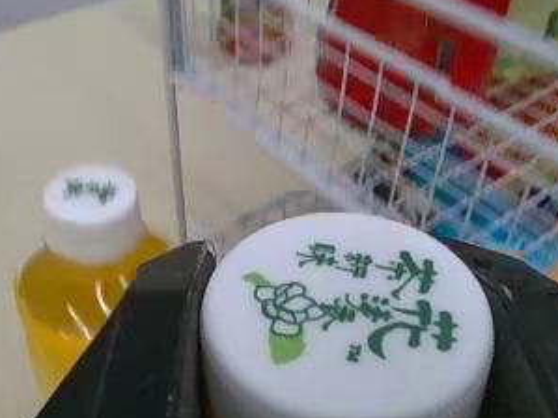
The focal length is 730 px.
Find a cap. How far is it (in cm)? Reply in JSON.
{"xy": [349, 325], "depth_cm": 7.6}
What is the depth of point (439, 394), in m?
0.069
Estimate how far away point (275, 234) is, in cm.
8.8
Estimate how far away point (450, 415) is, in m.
0.069
